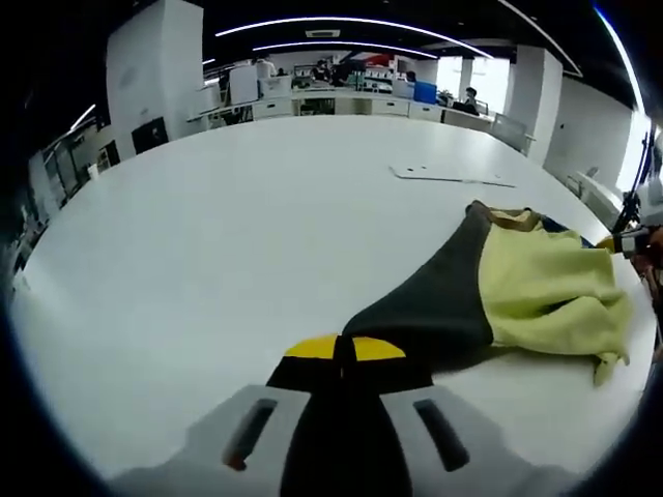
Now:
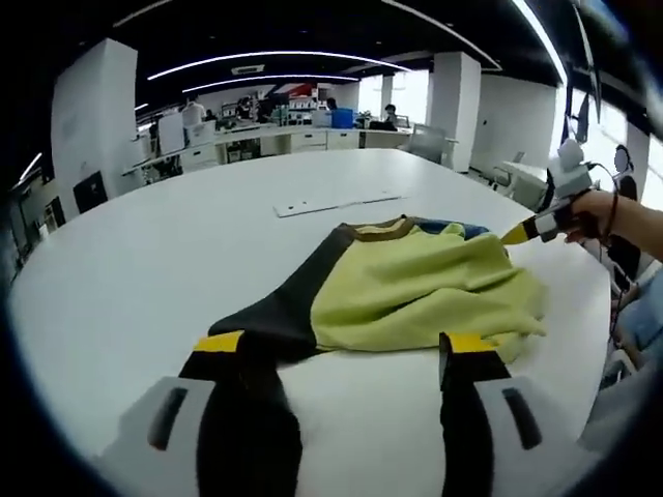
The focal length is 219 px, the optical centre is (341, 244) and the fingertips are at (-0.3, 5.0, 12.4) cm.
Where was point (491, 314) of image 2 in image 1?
[608, 330]
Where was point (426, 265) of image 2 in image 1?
[566, 266]
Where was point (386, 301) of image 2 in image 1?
[545, 300]
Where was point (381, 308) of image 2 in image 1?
[542, 305]
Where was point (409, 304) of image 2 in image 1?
[563, 307]
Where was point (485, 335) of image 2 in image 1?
[602, 351]
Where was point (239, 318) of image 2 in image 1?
[401, 301]
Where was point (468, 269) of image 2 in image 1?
[596, 279]
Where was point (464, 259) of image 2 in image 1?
[592, 267]
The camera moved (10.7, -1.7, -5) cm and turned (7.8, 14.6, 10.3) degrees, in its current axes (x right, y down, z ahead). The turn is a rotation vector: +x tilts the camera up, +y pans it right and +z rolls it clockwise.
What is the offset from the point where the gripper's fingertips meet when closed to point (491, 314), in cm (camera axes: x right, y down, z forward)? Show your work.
Same point in image 1: (608, 330)
Lens distortion: too large to triangulate
Depth by eye ≈ 17.7 cm
Right of the camera ≈ 15.3 cm
Down from the camera ≈ 7.2 cm
Offset = (right, down, depth) - fingertips = (15.3, 7.2, 17.7) - (-0.3, 5.0, 12.4) = (15.6, 2.2, 5.3) cm
Between the fingers? no
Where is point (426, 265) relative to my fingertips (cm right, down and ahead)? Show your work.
Same point in image 1: (566, 266)
Lens distortion: too large to triangulate
Depth by eye ≈ 24.4 cm
Right of the camera ≈ 9.9 cm
Down from the camera ≈ 2.5 cm
Offset = (right, down, depth) - fingertips = (9.9, 2.5, 24.4) - (-0.3, 5.0, 12.4) = (10.2, -2.5, 12.0) cm
Between the fingers? no
